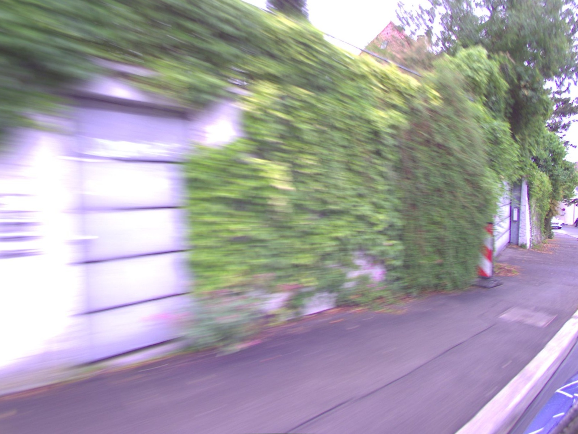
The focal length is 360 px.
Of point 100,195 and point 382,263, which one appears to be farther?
point 382,263

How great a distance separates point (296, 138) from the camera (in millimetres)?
4246

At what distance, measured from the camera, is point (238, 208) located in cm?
385

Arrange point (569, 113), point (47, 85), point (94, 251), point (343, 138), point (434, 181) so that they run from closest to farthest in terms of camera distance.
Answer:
1. point (47, 85)
2. point (94, 251)
3. point (343, 138)
4. point (434, 181)
5. point (569, 113)

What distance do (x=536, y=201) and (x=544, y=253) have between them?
3.29 metres

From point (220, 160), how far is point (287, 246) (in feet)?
4.23

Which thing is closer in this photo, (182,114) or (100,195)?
(100,195)

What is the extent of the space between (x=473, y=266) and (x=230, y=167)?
16.1 feet

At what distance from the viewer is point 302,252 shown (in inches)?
172

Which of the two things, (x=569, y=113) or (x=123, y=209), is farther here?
(x=569, y=113)

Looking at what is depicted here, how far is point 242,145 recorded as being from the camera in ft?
12.1

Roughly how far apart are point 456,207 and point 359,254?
6.36ft

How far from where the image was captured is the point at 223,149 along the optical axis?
11.9 feet

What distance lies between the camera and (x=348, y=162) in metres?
4.98

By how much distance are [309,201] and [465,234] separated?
11.0 feet

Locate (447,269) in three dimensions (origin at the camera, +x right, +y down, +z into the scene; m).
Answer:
(2.69, 0.86, 6.19)

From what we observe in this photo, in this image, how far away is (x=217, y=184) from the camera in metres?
3.67

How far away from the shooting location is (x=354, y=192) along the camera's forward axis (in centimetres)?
510

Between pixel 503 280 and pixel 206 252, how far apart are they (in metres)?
6.22

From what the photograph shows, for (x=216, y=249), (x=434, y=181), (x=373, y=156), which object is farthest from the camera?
(x=434, y=181)

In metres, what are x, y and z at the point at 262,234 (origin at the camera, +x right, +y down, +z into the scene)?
(-0.29, 0.19, 3.89)

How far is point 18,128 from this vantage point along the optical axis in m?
2.60

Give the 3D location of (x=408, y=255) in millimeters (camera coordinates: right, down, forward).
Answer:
(1908, 596, 5809)
